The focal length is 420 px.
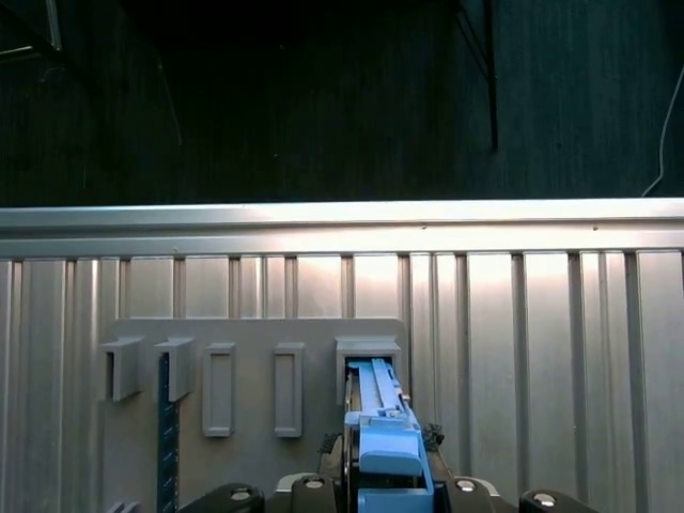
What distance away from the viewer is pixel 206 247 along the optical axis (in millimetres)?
297

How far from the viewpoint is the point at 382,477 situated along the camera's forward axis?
0.12 m

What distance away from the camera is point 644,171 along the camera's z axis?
3.497 feet

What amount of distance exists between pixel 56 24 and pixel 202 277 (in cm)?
125.5

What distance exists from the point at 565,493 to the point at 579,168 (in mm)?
985

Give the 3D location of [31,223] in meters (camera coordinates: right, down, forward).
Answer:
(-0.221, -0.027, 0.298)

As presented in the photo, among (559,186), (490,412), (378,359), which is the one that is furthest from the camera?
(559,186)

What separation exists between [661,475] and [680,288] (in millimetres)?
129

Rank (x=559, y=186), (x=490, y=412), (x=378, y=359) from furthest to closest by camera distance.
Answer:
(x=559, y=186) → (x=490, y=412) → (x=378, y=359)

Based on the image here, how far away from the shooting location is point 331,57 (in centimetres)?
110.0

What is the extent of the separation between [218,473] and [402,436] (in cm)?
20.4

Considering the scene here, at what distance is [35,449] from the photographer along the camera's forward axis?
0.29 metres

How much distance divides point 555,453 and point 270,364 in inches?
8.04

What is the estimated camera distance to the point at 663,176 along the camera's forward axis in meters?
1.06

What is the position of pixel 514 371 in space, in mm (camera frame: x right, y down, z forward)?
(119, 76, 291)

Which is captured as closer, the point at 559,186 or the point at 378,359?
the point at 378,359

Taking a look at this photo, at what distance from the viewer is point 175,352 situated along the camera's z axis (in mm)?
266

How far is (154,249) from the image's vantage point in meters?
0.30

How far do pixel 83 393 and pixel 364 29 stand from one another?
1.09 m

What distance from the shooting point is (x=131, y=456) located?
284mm

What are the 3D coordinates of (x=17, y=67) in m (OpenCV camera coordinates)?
(-0.877, -0.523, 1.132)

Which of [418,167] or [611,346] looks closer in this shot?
[611,346]

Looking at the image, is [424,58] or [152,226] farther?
[424,58]
